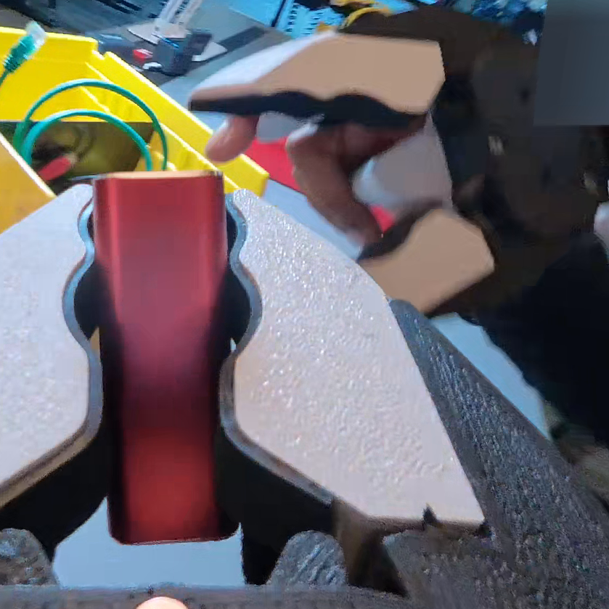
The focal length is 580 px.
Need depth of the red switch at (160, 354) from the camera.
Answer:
about 0.098m
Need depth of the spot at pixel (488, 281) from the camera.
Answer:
about 0.224m
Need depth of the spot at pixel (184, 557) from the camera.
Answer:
about 0.317m
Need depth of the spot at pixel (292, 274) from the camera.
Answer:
about 0.101m
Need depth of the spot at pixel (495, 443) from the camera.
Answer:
about 0.081m
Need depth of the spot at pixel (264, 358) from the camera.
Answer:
about 0.085m
